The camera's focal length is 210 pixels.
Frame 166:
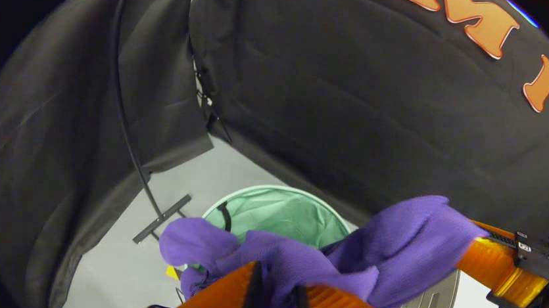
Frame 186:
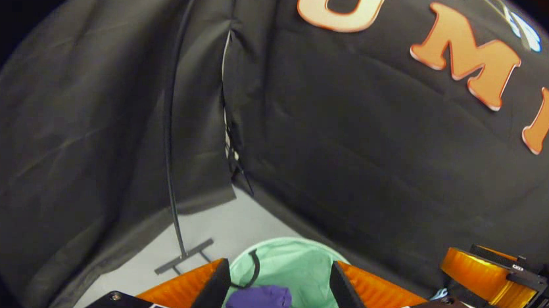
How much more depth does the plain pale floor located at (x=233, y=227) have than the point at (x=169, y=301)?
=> 87.5 centimeters.
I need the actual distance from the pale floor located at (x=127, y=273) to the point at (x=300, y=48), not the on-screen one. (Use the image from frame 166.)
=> 112.8 centimeters.
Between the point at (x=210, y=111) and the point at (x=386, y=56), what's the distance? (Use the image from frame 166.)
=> 80.9 centimeters.
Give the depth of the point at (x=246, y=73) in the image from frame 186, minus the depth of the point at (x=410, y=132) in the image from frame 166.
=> 25.7 centimeters.
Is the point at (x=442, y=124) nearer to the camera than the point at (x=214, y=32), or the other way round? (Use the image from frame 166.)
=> The point at (x=442, y=124).
